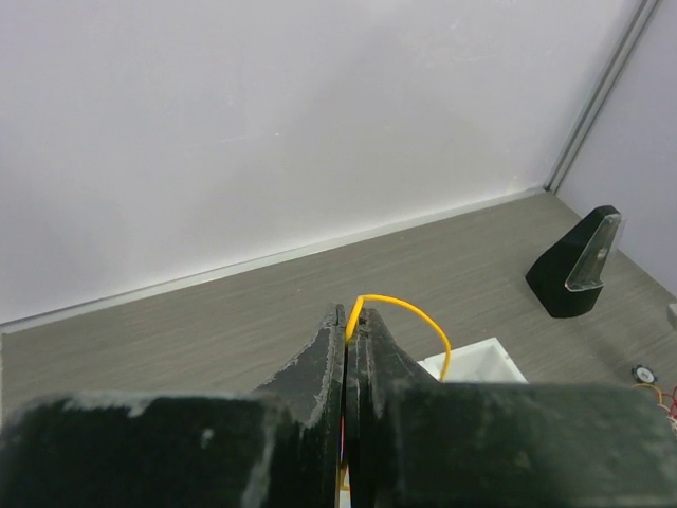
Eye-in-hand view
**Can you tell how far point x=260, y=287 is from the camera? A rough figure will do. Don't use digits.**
Seventy-eight centimetres

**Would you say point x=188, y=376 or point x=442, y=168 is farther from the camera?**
Point x=442, y=168

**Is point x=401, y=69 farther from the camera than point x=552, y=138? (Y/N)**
N

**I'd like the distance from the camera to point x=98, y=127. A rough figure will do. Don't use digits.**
Fifty-eight centimetres

